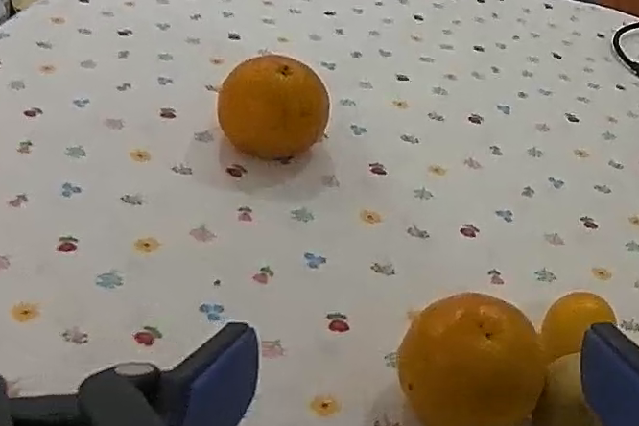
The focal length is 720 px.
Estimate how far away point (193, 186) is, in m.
0.244
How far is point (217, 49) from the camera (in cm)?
33.6
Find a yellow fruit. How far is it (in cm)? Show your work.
Pixel: (470, 355)
Edge pixels: (401, 388), (540, 348)
Apparent size = sqrt((540 - 401)**2 + (388 - 348)**2) = 145 px
Real size ~ 3.7 cm
Depth = focal length * real size / apparent size = 720 * 3.7 / 145 = 18.4 cm
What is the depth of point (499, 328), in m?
0.175
